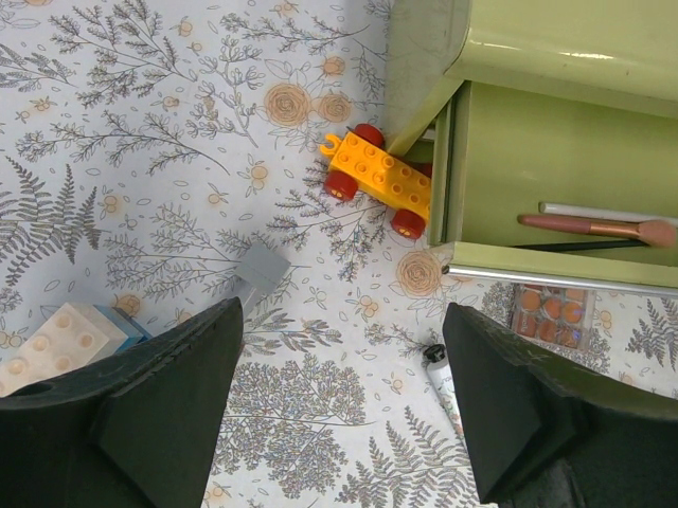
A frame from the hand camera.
Which horizontal direction in the frame leads the grey block at (263, 267) to the orange-pan palette at (551, 313)? Answer: right
For the white pencil at (617, 215) to end up at the orange toy car at (378, 178), does it shift right or left? Answer: left
Regarding the picture, is the white pencil at (617, 215) down or up from the orange-pan palette at (551, 313)? Answer: up
On the screen, which way vertically is the orange toy car at (378, 178) from the orange-pan palette at (551, 313)? Up or down? Answer: up
To land on the orange toy car at (378, 178), should the grey block at (263, 267) move up or down on screen? Answer: up
